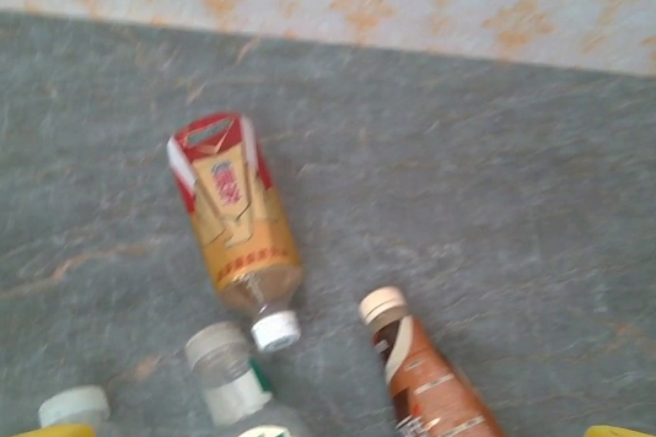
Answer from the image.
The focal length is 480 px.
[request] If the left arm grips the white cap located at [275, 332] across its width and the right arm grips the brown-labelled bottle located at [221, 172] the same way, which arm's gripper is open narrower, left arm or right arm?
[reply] Left arm
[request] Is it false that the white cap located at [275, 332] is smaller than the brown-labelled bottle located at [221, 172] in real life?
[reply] No
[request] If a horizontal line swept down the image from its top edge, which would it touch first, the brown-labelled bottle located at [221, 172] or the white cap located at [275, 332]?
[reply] The brown-labelled bottle
